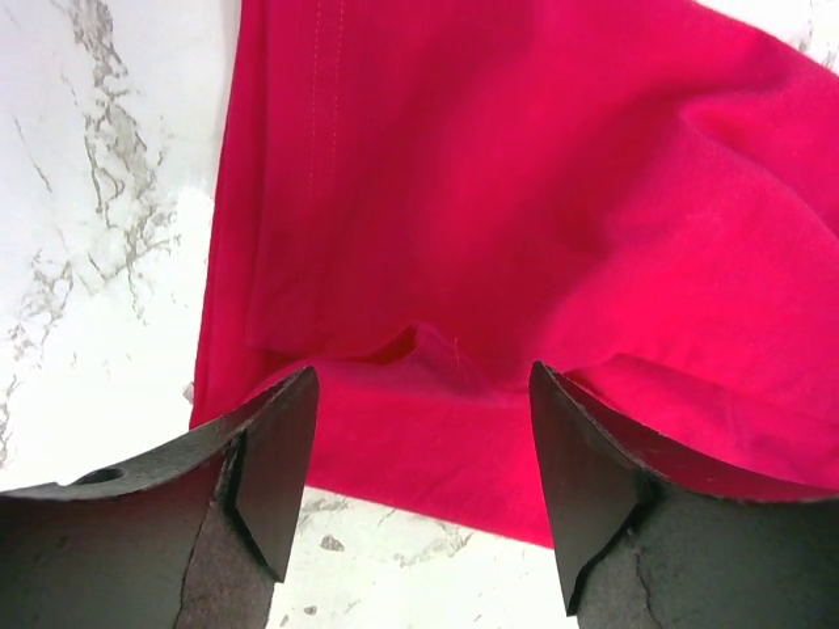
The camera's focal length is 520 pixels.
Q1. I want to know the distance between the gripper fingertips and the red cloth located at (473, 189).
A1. approx. 0.074 meters

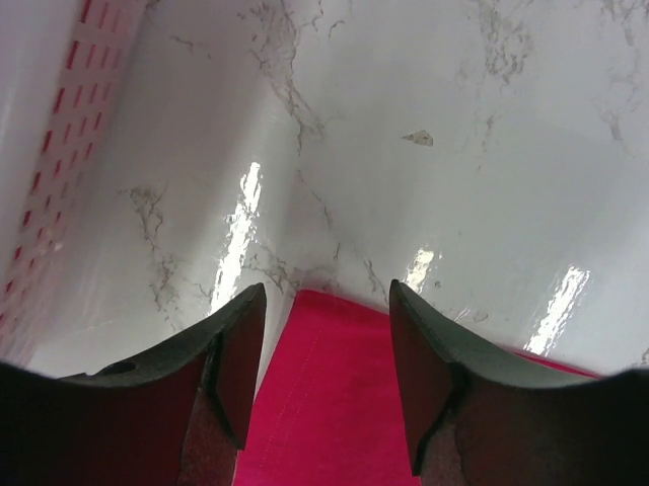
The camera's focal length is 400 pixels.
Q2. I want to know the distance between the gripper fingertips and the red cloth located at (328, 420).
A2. approx. 0.077 meters

